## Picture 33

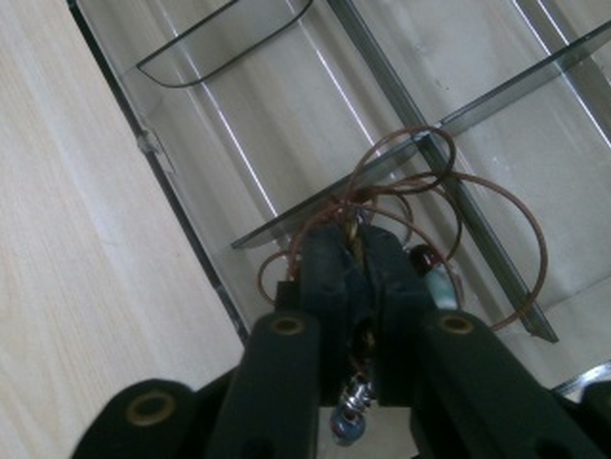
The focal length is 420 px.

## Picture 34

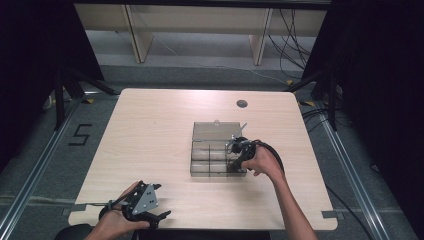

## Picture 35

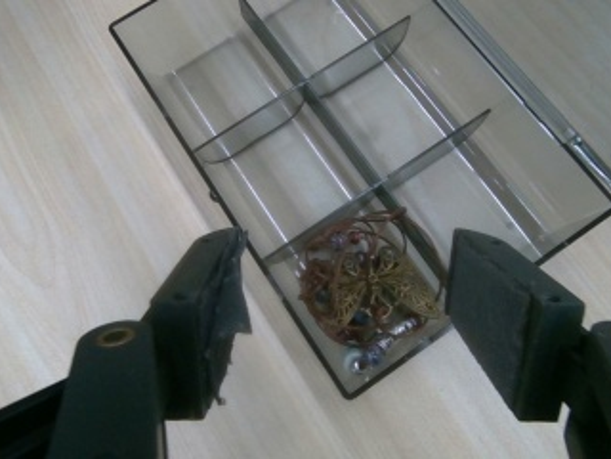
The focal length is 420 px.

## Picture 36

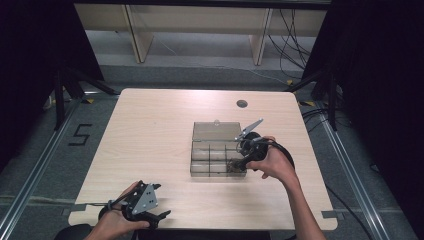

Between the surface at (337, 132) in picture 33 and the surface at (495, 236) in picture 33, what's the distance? around 0.059 meters
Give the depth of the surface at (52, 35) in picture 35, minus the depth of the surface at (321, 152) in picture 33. 0.097 meters
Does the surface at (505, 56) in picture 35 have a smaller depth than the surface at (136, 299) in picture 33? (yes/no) no
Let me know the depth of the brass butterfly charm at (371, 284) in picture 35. around 0.178 meters
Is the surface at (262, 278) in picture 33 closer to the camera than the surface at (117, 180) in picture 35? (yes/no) yes
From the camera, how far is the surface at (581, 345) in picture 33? around 0.121 meters
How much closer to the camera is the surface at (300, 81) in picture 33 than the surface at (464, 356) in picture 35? 0.049 meters
